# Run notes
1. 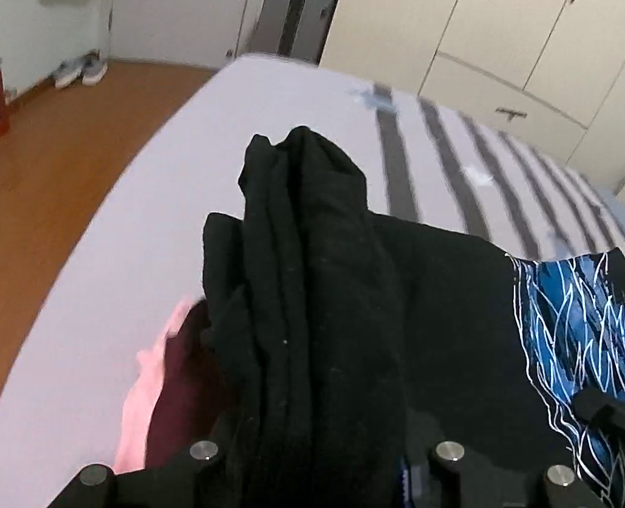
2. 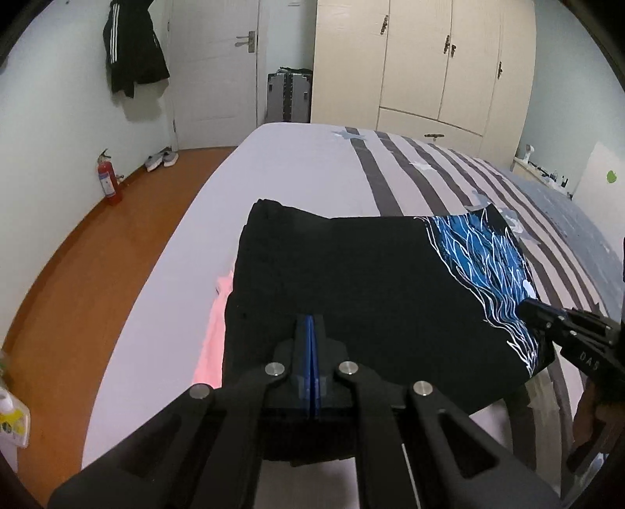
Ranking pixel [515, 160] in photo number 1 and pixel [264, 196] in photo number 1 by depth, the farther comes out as pixel [515, 160] in photo number 1.
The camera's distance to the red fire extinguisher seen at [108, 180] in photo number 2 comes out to 40.4 inches.
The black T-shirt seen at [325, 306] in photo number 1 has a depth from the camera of 3.9 inches.
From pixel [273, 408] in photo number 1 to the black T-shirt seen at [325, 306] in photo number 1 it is 1.2 inches.
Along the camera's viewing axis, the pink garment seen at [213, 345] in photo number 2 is 7.3 inches out.
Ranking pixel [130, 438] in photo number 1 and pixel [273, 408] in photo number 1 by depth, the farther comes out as pixel [130, 438] in photo number 1.
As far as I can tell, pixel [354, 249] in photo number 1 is 4.4 inches from the camera.
